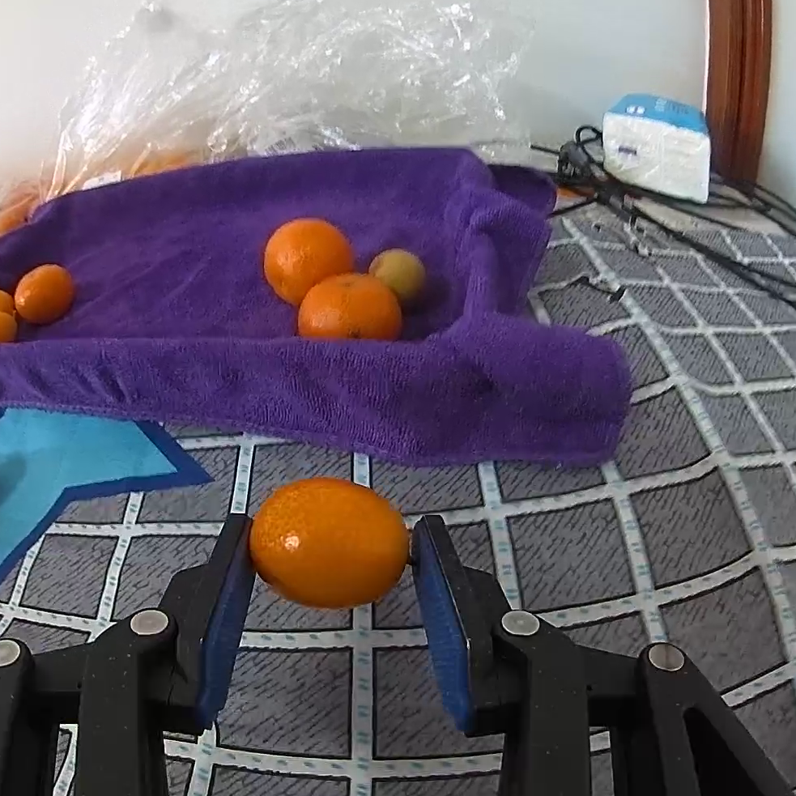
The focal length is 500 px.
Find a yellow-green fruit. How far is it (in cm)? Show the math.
Pixel: (401, 275)
Endpoints: (380, 253), (421, 291)
Apparent span = √((421 - 380)² + (291 - 253)²) = 56 px
Physical span ≈ 2.5 cm
Distance = focal length · physical span / apparent span = 500 · 2.5 / 56 = 22.3 cm
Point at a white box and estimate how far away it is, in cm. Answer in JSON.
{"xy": [657, 146], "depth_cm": 27.7}
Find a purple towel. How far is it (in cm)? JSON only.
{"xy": [178, 288], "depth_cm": 26.7}
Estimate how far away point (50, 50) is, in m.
0.36
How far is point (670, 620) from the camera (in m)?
0.11
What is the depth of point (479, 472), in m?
0.16
